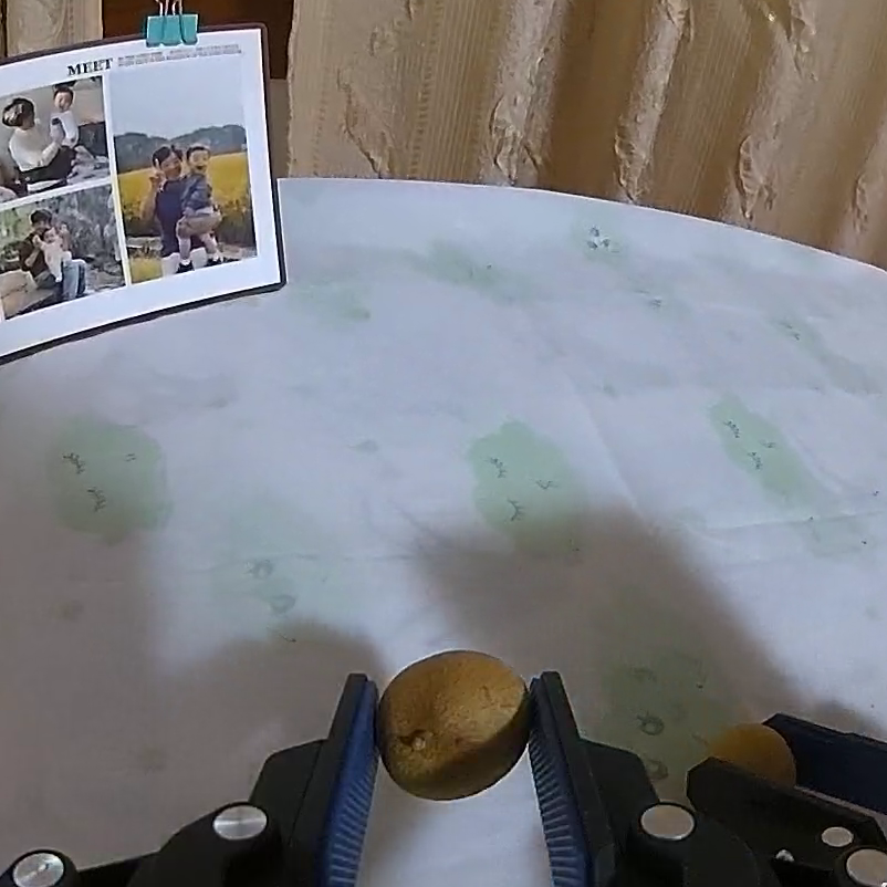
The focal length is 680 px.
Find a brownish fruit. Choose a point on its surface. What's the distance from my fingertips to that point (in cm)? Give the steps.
Where the fingertips would meet: at (452, 696), depth: about 13.1 cm
Brownish fruit: at (451, 726), depth: about 10.8 cm
Ahead = object depth - fingertip depth = 10.8 - 13.1 = -2.3 cm
Right of the fingertips: about 0.0 cm
Down from the fingertips: about -0.1 cm
Straight-line distance = sqrt(ahead^2 + right^2 + down^2) = sqrt((-2.3)^2 + 0.0^2 + (-0.1)^2) = 2.3 cm
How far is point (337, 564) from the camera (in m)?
0.21
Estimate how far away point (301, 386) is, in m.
0.28
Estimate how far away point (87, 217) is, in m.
0.26
